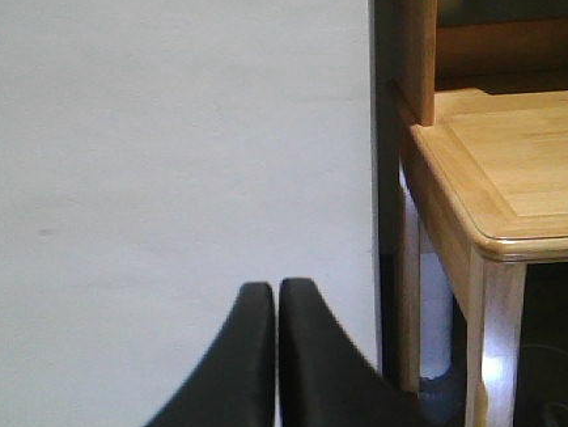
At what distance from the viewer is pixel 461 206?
2.075 ft

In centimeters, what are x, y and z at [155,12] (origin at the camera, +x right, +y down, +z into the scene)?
(-15.3, -24.0, 76.0)

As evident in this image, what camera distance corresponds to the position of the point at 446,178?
2.261 ft

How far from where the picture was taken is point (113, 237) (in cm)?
89.4

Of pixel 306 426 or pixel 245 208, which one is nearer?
pixel 306 426

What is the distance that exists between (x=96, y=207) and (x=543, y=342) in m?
1.123

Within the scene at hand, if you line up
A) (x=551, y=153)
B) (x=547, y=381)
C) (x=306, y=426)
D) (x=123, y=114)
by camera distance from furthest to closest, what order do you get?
(x=547, y=381)
(x=123, y=114)
(x=551, y=153)
(x=306, y=426)

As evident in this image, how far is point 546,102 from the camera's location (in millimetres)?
873

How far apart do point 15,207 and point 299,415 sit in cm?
86.6

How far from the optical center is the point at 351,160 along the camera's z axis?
0.845 metres

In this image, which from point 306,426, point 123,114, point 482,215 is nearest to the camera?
point 306,426

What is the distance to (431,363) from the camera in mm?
1311

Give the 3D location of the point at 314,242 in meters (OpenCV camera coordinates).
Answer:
(0.043, 0.040, 0.900)

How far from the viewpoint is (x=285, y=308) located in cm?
10.7

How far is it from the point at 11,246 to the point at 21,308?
0.324ft

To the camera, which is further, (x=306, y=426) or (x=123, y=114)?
(x=123, y=114)

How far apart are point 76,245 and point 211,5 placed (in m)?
0.379

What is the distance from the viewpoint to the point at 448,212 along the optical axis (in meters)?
0.681

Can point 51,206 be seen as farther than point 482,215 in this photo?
Yes

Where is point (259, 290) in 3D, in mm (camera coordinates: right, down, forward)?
(-4, 14, 122)

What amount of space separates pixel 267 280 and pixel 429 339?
0.489m

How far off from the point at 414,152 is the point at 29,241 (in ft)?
1.745

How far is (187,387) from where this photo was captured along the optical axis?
8.3 cm
